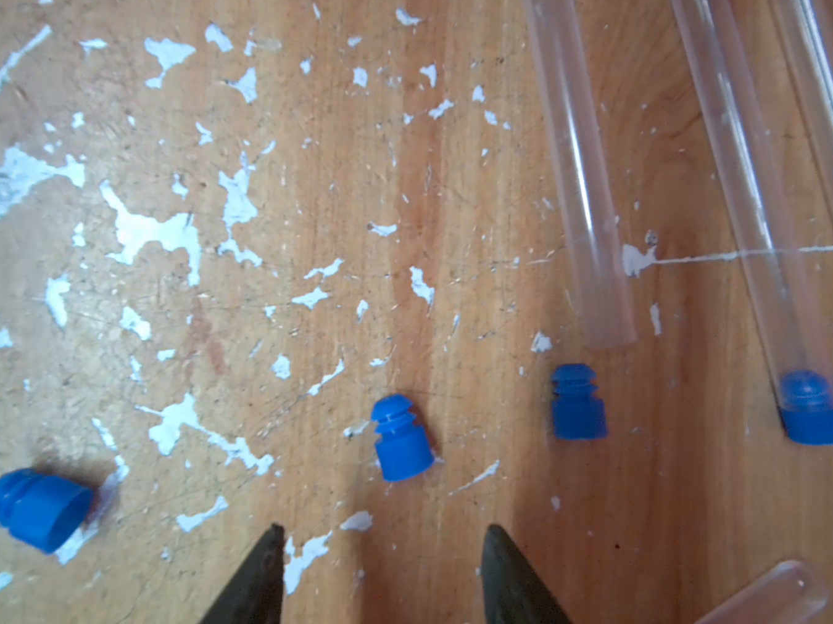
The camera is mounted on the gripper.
Scanning the photo from top to bottom, do you reach the loose stopper after the open tube?
[A] no
[B] yes
B
Which piece, right or left, would the loose stopper land in if the picture were sliced top to bottom at a point between the loose stopper and the open tube?
[A] right
[B] left
B
If a vertical crop line were drawn between the loose stopper and the open tube, which side, right or left, should you keep to retain the open tube?
[A] right
[B] left
A
